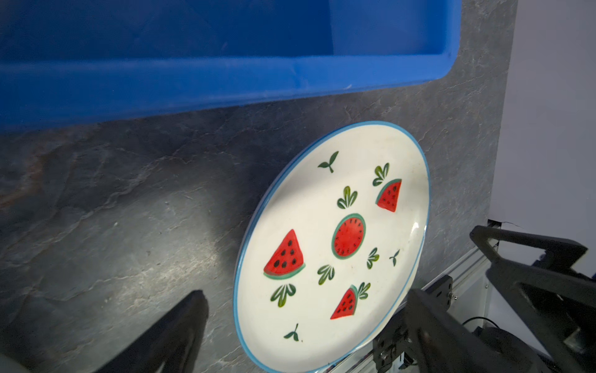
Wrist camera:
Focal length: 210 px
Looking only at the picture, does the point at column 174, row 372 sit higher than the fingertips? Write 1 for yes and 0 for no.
0

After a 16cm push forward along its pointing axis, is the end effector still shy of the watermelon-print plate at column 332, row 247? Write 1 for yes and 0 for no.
0

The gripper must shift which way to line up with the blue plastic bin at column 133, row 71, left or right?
left

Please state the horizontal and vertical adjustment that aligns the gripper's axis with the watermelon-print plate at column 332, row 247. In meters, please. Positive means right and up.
[+0.028, -0.038]

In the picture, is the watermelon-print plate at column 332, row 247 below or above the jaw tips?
above

